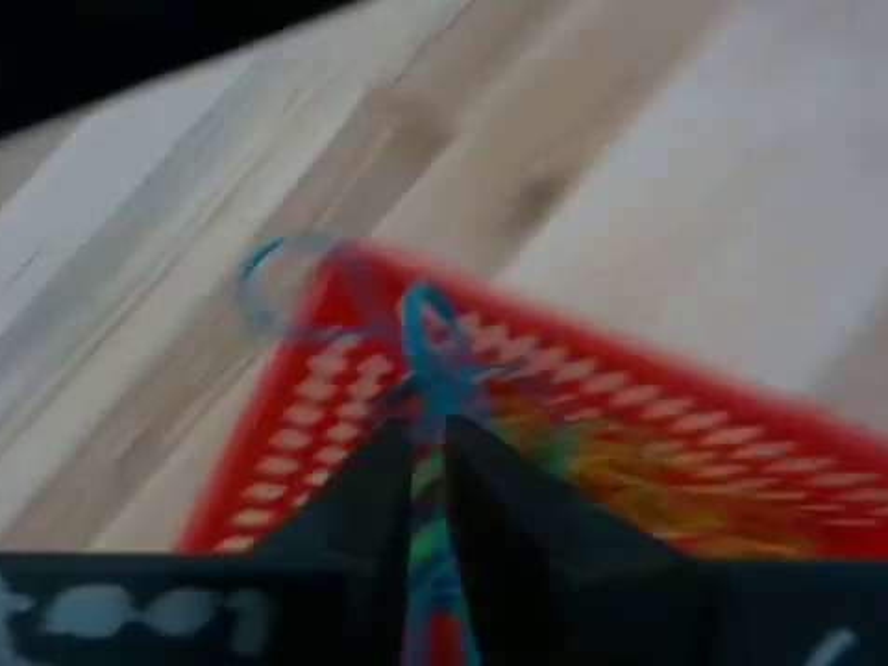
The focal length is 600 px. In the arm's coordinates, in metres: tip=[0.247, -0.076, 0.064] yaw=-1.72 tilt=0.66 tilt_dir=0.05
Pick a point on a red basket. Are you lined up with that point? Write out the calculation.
Red basket: pixel (850, 517)
Where the gripper would land, going straight down: (449, 473)
Offset right in the picture ≈ 0.104 m
Offset up in the picture ≈ -0.014 m
Picture right, in the arm's axes = (cos(yaw), sin(yaw)) = (cos(-1.72), sin(-1.72)) = (-0.149, -0.989)
Picture up, in the arm's axes = (-sin(yaw), cos(yaw)) = (0.989, -0.149)
Move = offset right · picture right + offset up · picture up = 0.104 · (-0.149, -0.989) + (-0.014) · (0.989, -0.149) = (-0.029, -0.101) m
Target = tip + move = (0.247, -0.076) + (-0.029, -0.101) = (0.218, -0.177) m
Length of the move = √((-0.029)² + (-0.101)²) = 0.105 m
Lined up (within 0.02 m)? 0.105 ≥ 0.02, so no
